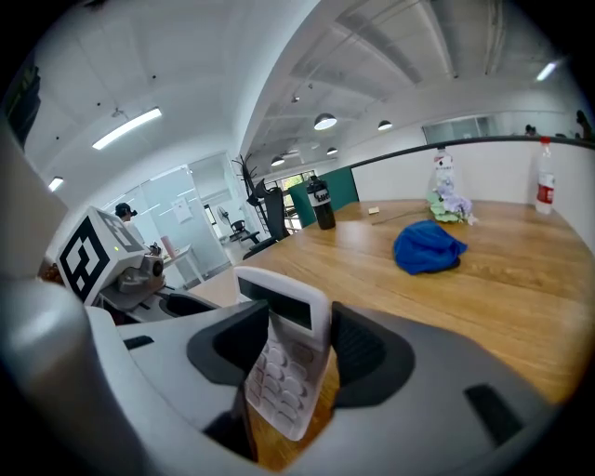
[request] Depth of the spot at pixel (378, 216) from the viewer?
[A] 0.32 m
[B] 0.49 m
[reply] [B]
[request] How much distance separates the camera from the spot at pixel (349, 139)?
[A] 1.40 m
[B] 5.26 m
[C] 3.38 m
[D] 2.17 m
[reply] [B]
[request] Need to know if the spot at pixel (401, 135) is further from the camera than the spot at pixel (360, 192).
[A] No
[B] Yes
[reply] [B]
[request] Based on this photo, what's the distance between the spot at pixel (349, 139) and the spot at pixel (401, 135)?
[A] 0.60 m
[B] 0.93 m
[C] 2.21 m
[D] 1.43 m
[reply] [C]
[request] For the log: distance between the spot at pixel (207, 159) and the spot at pixel (312, 343)?
[A] 3.75 m
[B] 6.53 m
[C] 2.16 m
[reply] [A]
[request] Between the spot at pixel (378, 216) and the spot at pixel (360, 192), how far is it?
[A] 0.34 m
[B] 0.63 m
[reply] [A]
[request] i need the depth for the spot at pixel (351, 151)
[A] 3.03 m
[B] 5.61 m
[reply] [B]
